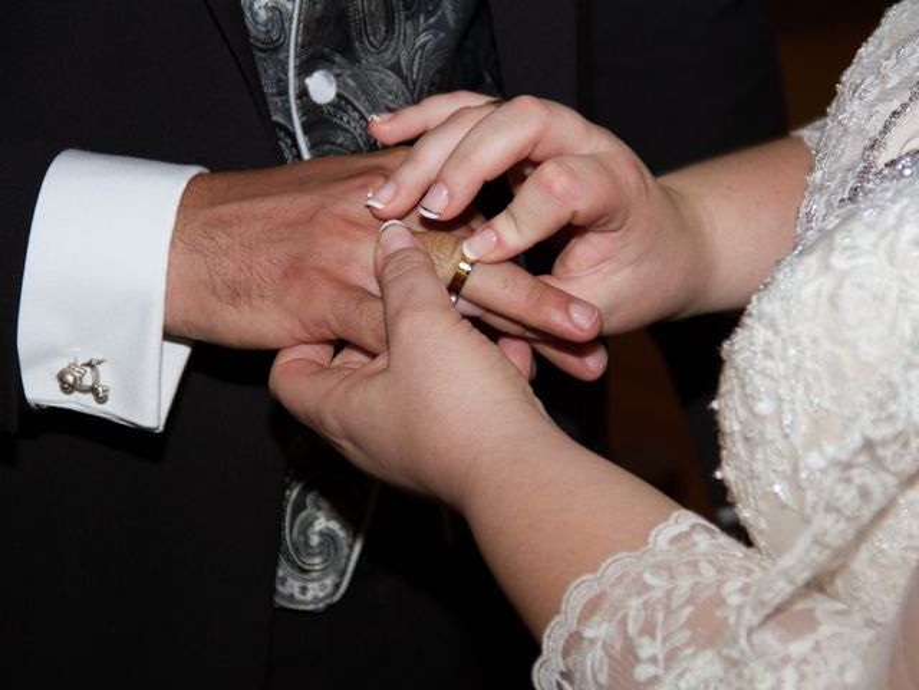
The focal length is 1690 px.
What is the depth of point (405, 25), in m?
0.772
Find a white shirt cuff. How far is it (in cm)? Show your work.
Pixel: (104, 286)
Endpoints: (101, 416), (106, 157)
Span in the image = sqrt((106 - 101)^2 + (416 - 157)^2) = 259 px
Real span: about 10.5 cm
Distance = focal length * real span / span in the image = 1690 * 10.5 / 259 = 68.5 cm
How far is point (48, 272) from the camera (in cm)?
68.1
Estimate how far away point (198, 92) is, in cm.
71.4
